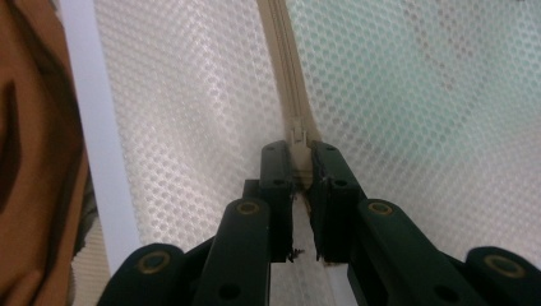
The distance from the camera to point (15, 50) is 19 cm.
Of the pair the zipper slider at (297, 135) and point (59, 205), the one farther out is point (59, 205).
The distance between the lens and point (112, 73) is 13 cm.
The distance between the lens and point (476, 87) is 14 cm.
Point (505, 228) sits 13 cm from the camera.
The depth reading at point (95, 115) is 13 cm.
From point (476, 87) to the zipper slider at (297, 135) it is 10 cm.
